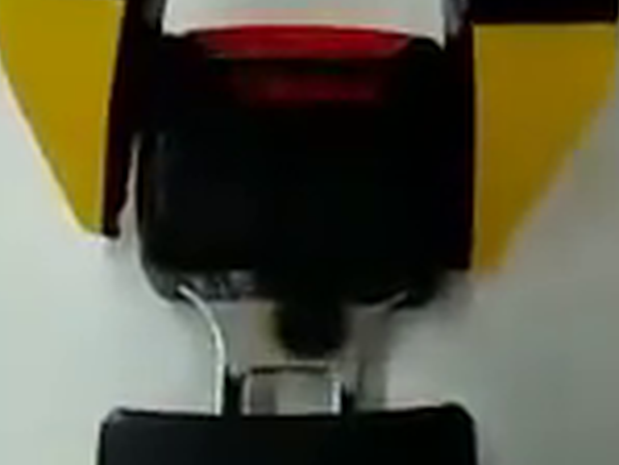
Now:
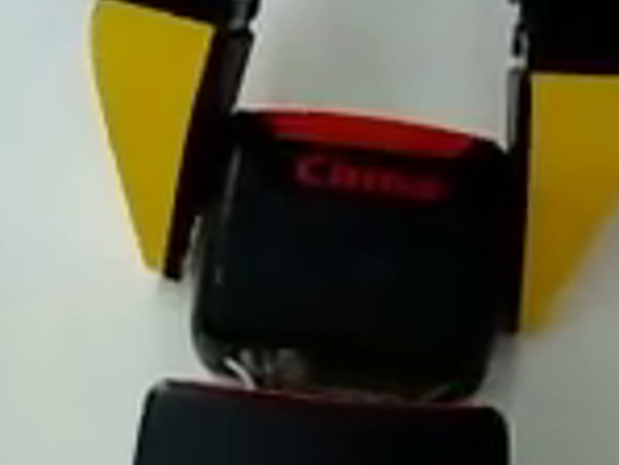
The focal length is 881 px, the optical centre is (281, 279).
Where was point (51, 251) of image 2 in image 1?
out of view
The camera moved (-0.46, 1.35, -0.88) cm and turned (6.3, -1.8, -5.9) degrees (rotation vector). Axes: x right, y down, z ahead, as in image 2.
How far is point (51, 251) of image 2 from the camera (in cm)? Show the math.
Match in image 1: out of view, so can't triangulate
Depth by eye ≈ 16.2 cm
